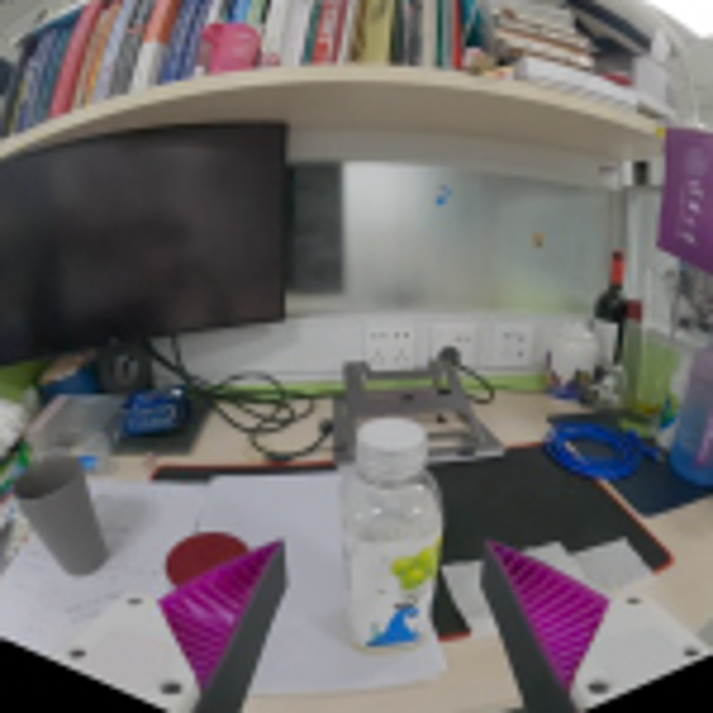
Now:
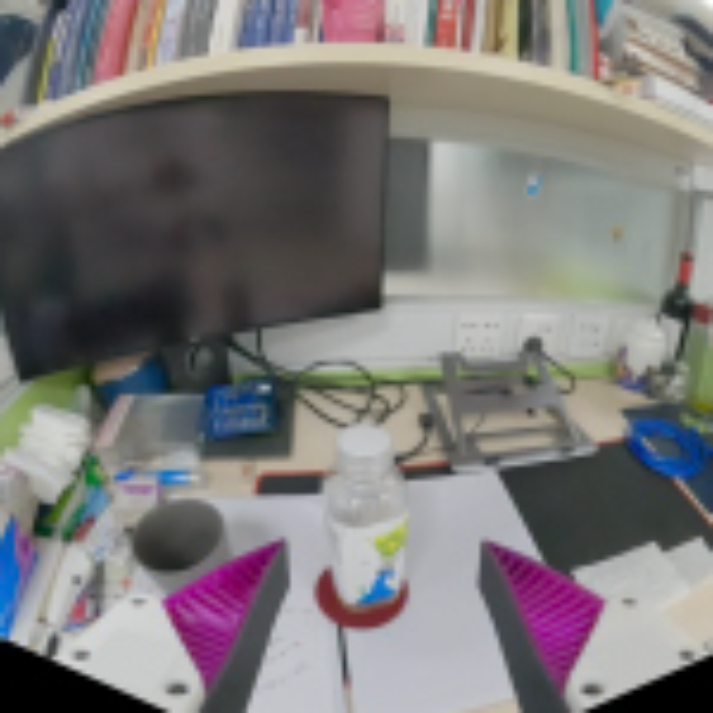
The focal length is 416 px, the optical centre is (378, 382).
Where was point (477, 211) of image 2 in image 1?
[384, 225]
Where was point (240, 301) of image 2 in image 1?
[156, 312]
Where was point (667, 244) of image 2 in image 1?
[599, 247]
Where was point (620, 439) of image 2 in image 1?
[537, 443]
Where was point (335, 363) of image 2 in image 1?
[251, 377]
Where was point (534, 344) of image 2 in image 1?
[449, 354]
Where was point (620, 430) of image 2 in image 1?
[540, 434]
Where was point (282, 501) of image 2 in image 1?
[172, 487]
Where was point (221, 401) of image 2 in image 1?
[139, 404]
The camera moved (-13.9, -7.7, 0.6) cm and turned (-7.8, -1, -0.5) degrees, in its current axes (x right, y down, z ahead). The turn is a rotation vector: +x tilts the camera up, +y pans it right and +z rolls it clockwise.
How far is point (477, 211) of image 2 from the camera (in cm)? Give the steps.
Match in image 1: (384, 225)
Lens distortion: too large to triangulate
Depth ≈ 63.1 cm
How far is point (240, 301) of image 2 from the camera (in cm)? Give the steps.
Match in image 1: (156, 312)
Lens distortion: too large to triangulate
Depth ≈ 52.2 cm
